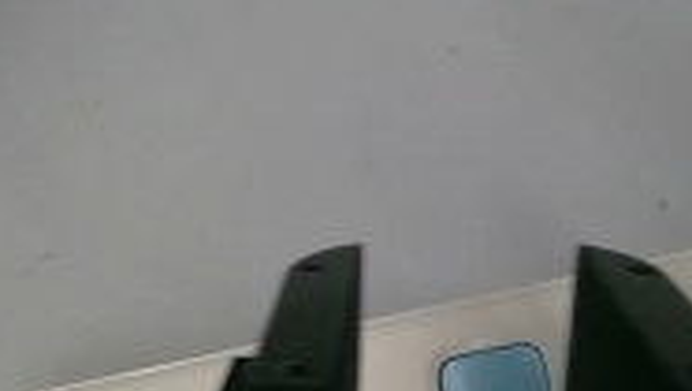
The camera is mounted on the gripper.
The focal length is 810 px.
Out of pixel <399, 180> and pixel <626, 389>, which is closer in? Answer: pixel <626, 389>
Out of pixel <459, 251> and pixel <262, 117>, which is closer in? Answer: pixel <459, 251>
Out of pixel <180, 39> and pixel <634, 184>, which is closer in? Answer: pixel <634, 184>
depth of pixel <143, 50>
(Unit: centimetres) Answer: 22.2 centimeters
